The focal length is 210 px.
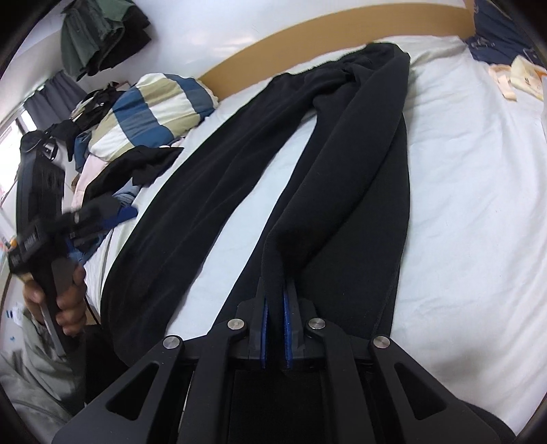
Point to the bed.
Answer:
(461, 170)

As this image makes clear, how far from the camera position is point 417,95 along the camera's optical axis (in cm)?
19.9

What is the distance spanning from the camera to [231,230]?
0.670ft

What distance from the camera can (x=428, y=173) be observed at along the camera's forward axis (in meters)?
0.126

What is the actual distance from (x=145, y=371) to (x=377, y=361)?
7.7 cm

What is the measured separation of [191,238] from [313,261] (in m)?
0.139

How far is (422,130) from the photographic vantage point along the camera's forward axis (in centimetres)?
15.6

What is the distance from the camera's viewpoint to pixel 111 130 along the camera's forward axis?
61.6 centimetres

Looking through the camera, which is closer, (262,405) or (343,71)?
(262,405)

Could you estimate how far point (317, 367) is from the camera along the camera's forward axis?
6.2cm

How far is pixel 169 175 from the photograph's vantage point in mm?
479

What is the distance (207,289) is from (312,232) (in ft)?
0.336

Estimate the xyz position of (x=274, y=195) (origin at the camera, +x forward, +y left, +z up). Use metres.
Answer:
(0.203, 0.002, 0.034)

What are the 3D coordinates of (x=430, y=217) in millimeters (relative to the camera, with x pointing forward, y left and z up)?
(108, -97, 9)

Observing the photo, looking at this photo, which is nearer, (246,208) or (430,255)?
(430,255)

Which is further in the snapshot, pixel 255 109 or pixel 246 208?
pixel 255 109

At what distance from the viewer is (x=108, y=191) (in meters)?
0.508
